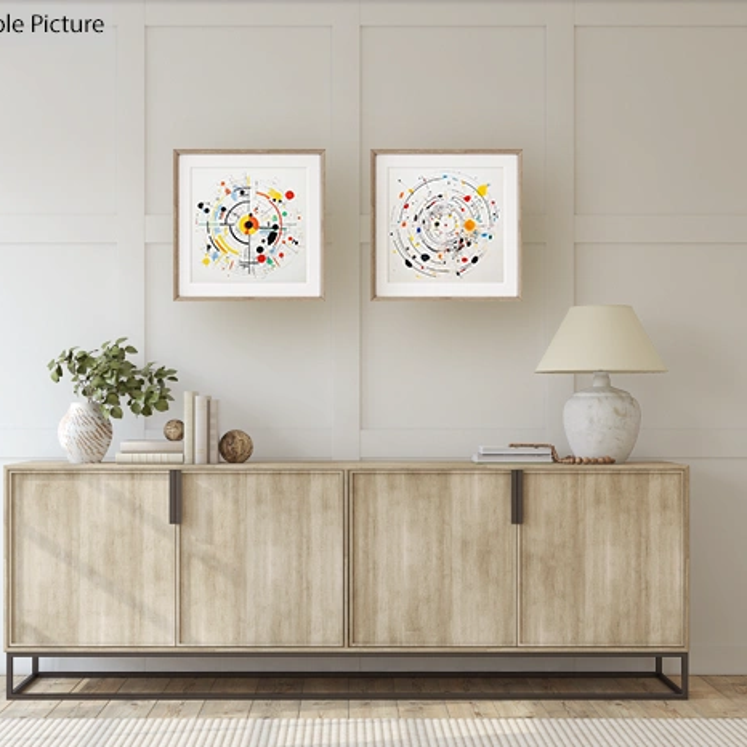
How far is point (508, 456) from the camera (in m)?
3.248
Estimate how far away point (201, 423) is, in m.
3.207
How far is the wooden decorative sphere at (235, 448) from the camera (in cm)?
326.0
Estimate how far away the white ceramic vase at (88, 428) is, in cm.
326.0
